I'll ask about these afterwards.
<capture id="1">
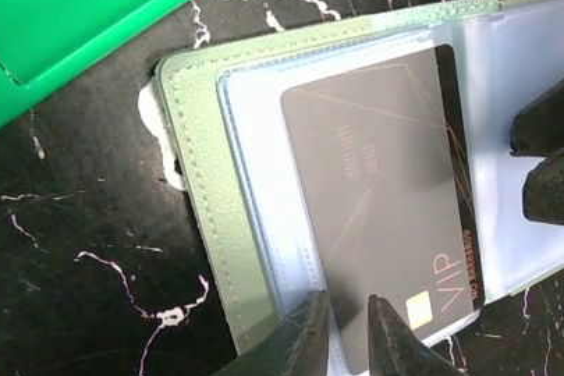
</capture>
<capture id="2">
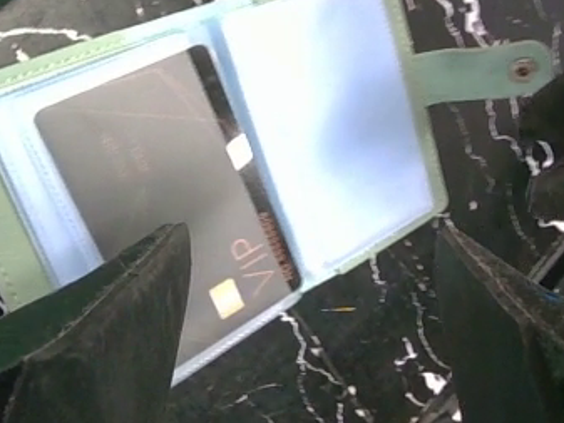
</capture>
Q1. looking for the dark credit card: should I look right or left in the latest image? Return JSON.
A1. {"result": "left"}

